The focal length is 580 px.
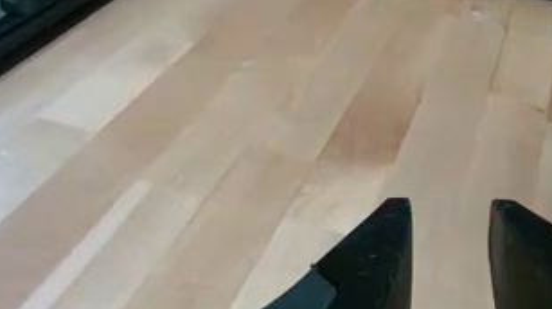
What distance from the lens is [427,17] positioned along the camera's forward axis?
51.8cm

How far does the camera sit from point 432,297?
30.1 centimetres

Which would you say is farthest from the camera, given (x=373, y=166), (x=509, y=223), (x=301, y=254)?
(x=373, y=166)

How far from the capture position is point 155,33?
19.44 inches

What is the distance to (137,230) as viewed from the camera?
1.120ft

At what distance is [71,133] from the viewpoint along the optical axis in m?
0.403

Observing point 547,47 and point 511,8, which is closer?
point 547,47

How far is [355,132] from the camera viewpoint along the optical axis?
400 millimetres

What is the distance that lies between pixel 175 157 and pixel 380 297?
1.073ft

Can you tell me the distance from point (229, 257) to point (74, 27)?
27.3 cm

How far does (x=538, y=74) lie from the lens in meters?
0.448

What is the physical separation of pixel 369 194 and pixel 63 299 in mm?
173

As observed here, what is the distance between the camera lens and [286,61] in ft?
1.518

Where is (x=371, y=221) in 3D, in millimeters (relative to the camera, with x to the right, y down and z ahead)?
(15, 11, 91)

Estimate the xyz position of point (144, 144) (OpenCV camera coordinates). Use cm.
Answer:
(-8.2, -0.7, 39.5)

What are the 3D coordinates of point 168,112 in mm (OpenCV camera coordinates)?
(-72, -30, 418)

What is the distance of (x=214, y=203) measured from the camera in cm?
35.4

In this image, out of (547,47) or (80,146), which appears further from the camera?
(547,47)

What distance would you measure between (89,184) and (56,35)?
0.175m

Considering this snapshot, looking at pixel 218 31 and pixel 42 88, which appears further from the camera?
pixel 218 31

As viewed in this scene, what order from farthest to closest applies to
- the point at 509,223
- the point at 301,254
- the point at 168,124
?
the point at 168,124, the point at 301,254, the point at 509,223

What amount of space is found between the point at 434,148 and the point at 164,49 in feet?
0.750

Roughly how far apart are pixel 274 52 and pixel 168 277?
0.720 ft
